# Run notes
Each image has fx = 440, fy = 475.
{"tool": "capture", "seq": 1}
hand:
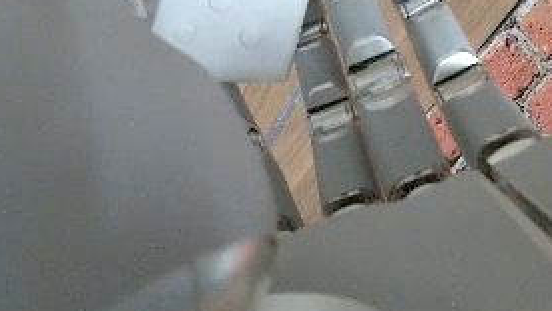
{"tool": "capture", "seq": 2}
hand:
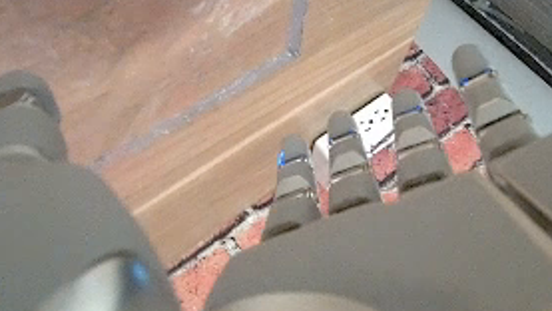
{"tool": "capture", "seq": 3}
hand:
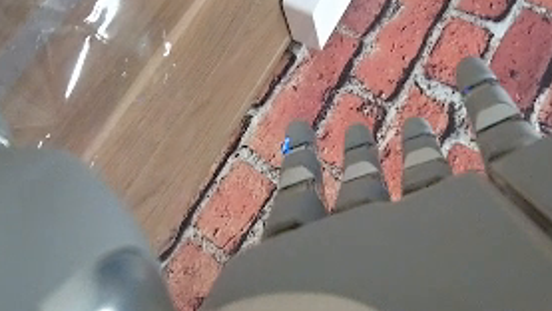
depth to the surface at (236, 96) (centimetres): 50
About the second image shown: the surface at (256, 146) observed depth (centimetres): 49
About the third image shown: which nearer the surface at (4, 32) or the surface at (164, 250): surface at (4, 32)
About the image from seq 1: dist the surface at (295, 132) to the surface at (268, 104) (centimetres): 7
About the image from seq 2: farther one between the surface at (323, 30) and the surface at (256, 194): surface at (256, 194)
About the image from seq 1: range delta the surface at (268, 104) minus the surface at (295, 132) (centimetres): -6
